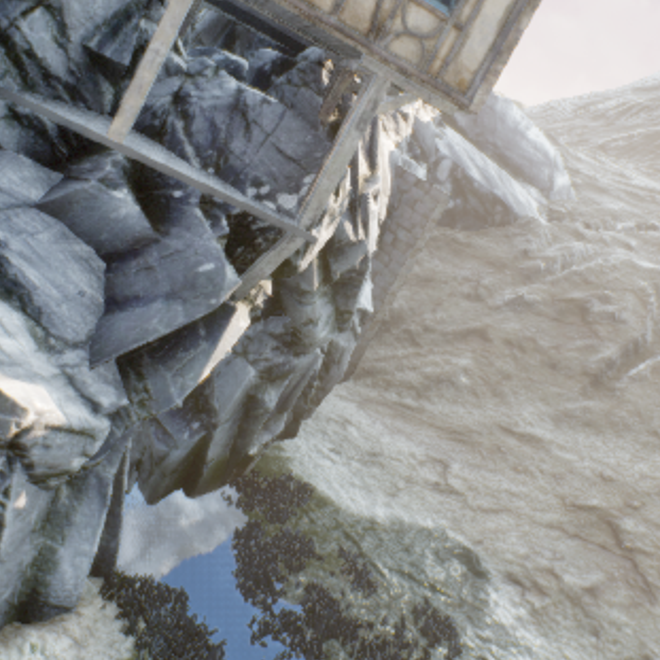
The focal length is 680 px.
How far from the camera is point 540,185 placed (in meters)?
44.5

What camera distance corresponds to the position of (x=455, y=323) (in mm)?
29577

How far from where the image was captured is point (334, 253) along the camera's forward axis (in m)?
15.0

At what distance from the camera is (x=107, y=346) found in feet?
33.9

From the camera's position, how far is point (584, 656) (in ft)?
52.0

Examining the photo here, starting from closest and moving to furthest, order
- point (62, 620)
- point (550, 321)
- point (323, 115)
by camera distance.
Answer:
point (62, 620) < point (323, 115) < point (550, 321)

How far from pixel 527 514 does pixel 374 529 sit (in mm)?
4947

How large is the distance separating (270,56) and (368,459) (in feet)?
38.8

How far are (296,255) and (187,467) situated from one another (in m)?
5.72

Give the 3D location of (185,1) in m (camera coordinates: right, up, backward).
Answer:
(-2.13, 4.88, -9.50)

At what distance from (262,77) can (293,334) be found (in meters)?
5.80

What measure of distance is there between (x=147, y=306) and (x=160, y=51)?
3.82 m

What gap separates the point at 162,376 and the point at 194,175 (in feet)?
10.4

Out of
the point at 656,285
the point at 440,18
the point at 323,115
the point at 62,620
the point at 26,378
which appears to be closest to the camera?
the point at 26,378

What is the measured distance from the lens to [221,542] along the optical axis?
49.8ft

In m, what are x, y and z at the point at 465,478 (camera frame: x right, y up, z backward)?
(4.07, -4.20, -20.86)

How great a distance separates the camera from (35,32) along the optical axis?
9582 millimetres

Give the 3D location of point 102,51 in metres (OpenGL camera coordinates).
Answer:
(-3.65, 4.52, -10.56)

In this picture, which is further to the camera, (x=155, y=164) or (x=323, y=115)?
(x=323, y=115)

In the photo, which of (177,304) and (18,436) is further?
(177,304)

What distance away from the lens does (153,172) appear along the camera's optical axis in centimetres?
1146

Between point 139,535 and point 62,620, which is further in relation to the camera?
point 139,535

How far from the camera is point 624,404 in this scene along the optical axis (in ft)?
86.8
